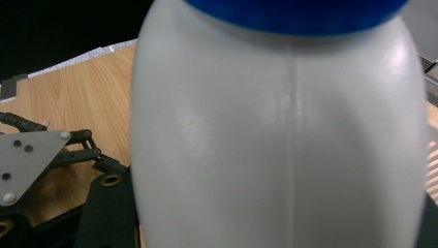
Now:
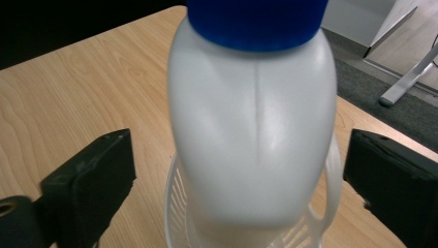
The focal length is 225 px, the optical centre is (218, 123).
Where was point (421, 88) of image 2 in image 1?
out of view
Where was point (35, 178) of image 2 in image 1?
[176, 153]
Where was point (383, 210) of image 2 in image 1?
on the gripper
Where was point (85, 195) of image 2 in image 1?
on the gripper
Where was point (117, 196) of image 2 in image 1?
on the gripper
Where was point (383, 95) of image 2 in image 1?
out of view
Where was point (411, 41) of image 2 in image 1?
out of view
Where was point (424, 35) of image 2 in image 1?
out of view
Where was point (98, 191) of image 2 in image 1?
on the gripper
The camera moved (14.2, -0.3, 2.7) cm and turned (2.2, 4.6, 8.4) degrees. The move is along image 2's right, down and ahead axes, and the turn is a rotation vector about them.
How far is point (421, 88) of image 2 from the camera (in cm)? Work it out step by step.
In image 1: out of view, so can't triangulate
Depth by eye ≈ 122.6 cm
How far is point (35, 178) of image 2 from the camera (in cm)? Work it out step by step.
In image 1: (176, 153)
Lens distortion: small
Without the rotation = (176, 153) rotated by (-2.2, -4.6, -8.4) degrees = (162, 170)
Shift in x = 162 - 35 = 127 px
Pixels from centre = 162 - 218 = -56 px
Depth = (focal length * move right - pixels from centre * move ahead) / shift = (225 * 14.2 - (-56) * 2.7) / 127 = (3195 - (-151.2)) / 127 = 3346.2 / 127 = 26.3 cm
